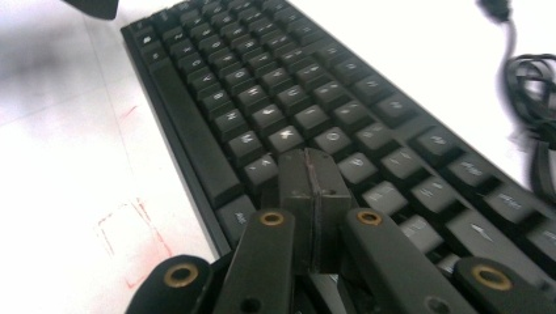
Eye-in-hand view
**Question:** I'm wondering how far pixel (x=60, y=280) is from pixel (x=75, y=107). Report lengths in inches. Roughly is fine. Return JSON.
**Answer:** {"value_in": 5}

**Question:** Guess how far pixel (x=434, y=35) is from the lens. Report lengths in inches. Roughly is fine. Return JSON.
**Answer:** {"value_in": 8}

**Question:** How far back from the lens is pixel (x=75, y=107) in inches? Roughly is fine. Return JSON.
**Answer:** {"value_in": 8}

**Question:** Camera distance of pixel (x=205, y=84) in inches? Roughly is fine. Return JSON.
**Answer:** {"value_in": 7}

